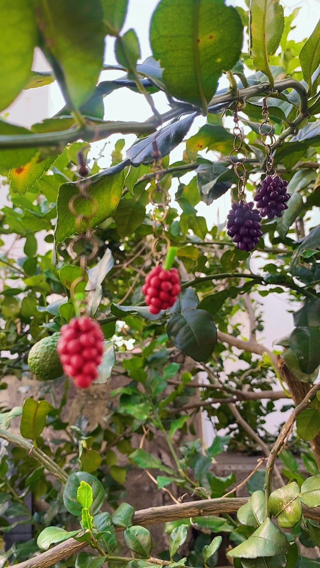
Distance of the purple beaded cluster at (244, 225) from the lens (centimetres)? 32.7 cm
Can you measure the red beaded cluster at (80, 350) to the spot at (317, 329) (centimetres)? 20.0 cm
Estimate depth: the red beaded cluster at (80, 350). Answer in centimetres. 19.3 cm
If I'm looking through this camera, how far away is the green leaf at (84, 206) (centimetres)? 28.1 cm
